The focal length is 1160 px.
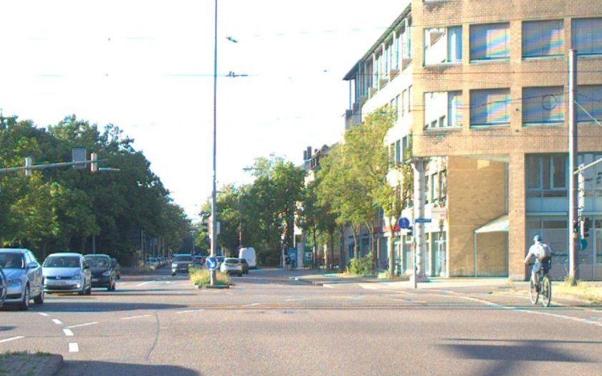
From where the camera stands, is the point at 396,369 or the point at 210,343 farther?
the point at 210,343

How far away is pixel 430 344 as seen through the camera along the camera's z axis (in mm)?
16956

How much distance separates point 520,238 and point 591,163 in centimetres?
829

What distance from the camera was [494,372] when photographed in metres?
13.6

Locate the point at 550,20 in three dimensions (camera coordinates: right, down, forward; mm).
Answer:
(13796, -8822, 65459)

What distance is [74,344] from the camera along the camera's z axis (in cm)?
1715

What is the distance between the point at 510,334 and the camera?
1874 cm

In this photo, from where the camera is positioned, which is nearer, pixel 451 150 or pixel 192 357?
pixel 192 357

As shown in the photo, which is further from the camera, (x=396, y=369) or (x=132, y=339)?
(x=132, y=339)

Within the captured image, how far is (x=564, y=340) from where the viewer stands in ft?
58.5

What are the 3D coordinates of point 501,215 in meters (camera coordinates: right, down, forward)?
(13.15, 1.74, 76.83)

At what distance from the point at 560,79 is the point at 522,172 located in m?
5.33

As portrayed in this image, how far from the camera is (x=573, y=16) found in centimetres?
6512

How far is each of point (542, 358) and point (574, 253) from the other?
46.5m

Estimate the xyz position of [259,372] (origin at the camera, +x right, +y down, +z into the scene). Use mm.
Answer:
(-486, 2041, 13395)

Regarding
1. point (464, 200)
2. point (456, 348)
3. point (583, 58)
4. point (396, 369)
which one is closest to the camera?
point (396, 369)

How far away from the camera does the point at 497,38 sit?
217 feet

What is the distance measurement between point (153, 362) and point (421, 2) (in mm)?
55060

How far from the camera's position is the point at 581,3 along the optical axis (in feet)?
213

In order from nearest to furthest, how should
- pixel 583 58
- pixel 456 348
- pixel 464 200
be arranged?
pixel 456 348 → pixel 583 58 → pixel 464 200

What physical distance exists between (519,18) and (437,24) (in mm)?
4617

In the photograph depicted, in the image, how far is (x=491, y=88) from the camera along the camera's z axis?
65989 millimetres

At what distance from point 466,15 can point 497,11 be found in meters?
1.72
